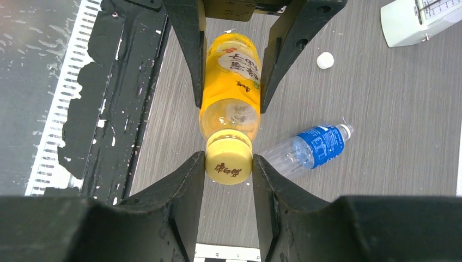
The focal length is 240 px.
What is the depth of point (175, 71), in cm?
40.2
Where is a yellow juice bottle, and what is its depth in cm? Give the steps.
Position in the image: (230, 109)
Edges: (201, 108), (259, 109)
Size in the image = sqrt((259 - 201)^2 + (109 - 108)^2) = 58 px
Physical size ≈ 4.6 cm
Distance = focal length * physical size / size in the image = 240 * 4.6 / 58 = 19.0 cm
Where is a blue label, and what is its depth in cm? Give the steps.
Position in the image: (323, 138)
Edges: (316, 127), (330, 159)
Size in the image = sqrt((330 - 316)^2 + (159 - 127)^2) = 35 px
Physical size ≈ 6.1 cm
Distance = focal length * physical size / size in the image = 240 * 6.1 / 35 = 41.8 cm
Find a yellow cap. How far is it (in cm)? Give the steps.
Position in the image: (228, 149)
Edges: (228, 129), (228, 184)
Size in the image = 184 - 129 = 55 px
Physical size ≈ 3.5 cm
Distance = focal length * physical size / size in the image = 240 * 3.5 / 55 = 15.3 cm
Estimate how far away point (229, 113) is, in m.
0.175
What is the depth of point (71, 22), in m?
0.363
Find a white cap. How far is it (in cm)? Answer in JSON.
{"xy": [324, 61], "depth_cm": 46.7}
